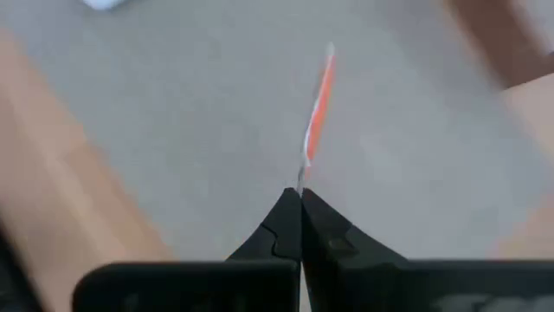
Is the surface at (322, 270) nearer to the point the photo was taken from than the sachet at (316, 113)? Yes
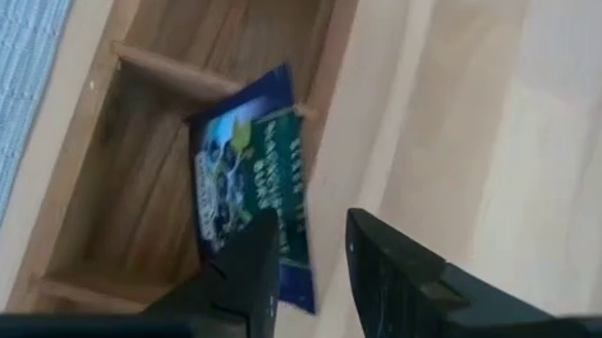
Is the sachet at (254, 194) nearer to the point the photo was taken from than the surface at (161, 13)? Yes
